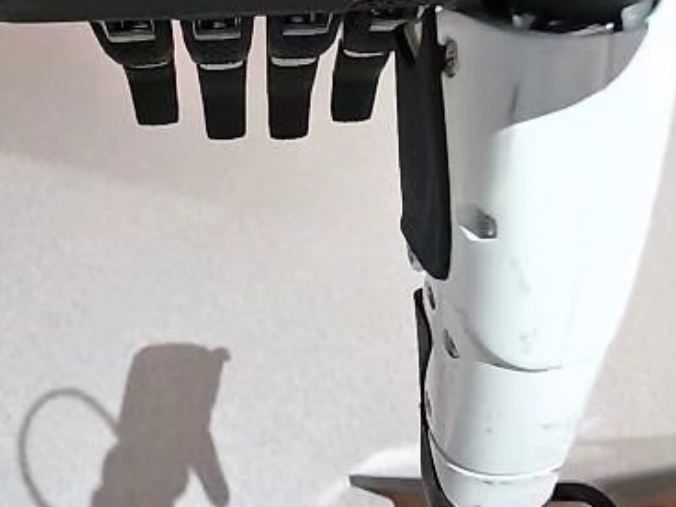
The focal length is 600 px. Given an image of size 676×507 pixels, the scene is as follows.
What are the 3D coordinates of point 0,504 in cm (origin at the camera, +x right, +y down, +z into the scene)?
(-31.5, 23.4, 55.6)

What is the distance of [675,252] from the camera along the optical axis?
96.3 centimetres

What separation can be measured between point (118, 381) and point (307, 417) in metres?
0.209

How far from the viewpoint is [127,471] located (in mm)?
603

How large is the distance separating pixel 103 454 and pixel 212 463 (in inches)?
4.30

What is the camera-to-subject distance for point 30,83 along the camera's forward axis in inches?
30.58

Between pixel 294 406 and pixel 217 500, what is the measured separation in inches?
4.88

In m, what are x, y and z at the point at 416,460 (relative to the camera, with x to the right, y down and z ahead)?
(0.080, 0.220, 0.700)

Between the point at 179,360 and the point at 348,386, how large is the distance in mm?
195

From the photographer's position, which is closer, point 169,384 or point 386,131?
point 169,384

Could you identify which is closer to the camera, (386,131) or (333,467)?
(333,467)

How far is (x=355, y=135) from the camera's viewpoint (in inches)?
35.46

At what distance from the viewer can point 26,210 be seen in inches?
27.26

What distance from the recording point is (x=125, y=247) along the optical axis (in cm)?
71.0

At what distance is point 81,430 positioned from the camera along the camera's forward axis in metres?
0.605

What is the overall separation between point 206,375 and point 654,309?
2.040 ft

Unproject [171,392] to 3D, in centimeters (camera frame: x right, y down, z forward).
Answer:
(-18.0, 14.9, 65.0)

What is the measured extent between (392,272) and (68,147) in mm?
461

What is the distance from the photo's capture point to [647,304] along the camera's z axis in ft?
2.962

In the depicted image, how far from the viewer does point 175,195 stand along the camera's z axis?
2.508 feet

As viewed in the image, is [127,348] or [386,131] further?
[386,131]
